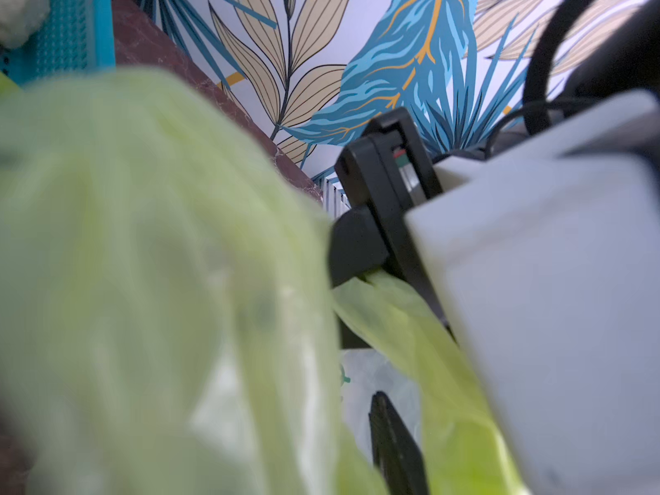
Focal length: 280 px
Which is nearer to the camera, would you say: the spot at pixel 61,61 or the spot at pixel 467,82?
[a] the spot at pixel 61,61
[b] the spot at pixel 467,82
[a]
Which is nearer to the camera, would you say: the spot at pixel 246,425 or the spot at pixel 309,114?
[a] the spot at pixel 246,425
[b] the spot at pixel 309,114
[a]
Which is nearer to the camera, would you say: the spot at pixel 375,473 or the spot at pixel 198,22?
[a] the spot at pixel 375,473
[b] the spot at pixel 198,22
[a]
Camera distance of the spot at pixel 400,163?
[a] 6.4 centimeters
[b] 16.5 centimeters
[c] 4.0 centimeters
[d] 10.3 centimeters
[d]
